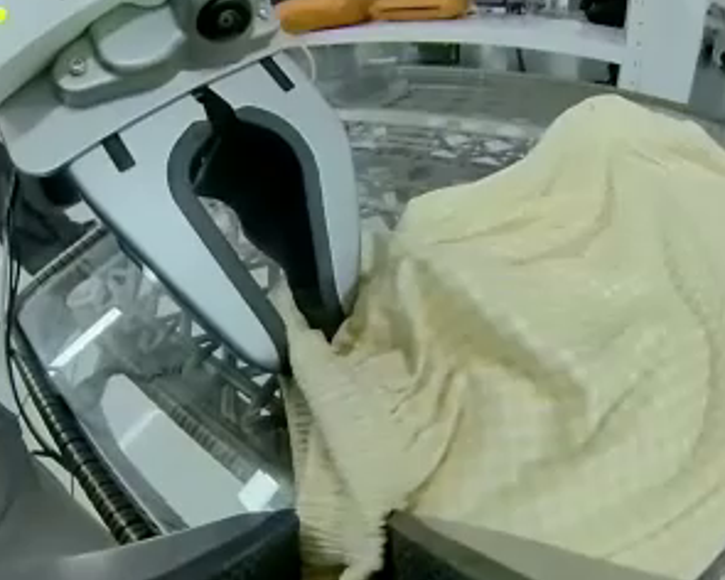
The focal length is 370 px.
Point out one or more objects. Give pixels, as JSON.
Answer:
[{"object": "pants", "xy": [635, 347]}]

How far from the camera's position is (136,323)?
20.5 cm

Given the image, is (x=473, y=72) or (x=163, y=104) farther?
(x=473, y=72)

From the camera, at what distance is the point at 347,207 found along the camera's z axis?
0.13m

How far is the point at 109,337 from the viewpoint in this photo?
0.20 m

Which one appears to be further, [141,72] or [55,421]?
[55,421]

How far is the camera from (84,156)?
3.68 inches

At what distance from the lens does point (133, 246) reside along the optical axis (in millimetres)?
100

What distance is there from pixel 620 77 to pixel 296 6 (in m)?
1.18

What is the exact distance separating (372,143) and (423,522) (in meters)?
0.33

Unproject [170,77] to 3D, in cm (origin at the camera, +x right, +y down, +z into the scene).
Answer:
(-6.0, -7.0, 10.4)

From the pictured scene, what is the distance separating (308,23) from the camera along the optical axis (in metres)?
1.31

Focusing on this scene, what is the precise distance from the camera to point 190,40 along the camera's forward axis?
0.329ft

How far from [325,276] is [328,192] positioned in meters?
0.03

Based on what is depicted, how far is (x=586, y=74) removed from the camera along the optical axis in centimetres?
165.6

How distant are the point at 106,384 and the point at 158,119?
0.487ft

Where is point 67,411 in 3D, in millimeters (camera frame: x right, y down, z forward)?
(-159, 62, 159)

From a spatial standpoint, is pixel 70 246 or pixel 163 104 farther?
pixel 70 246
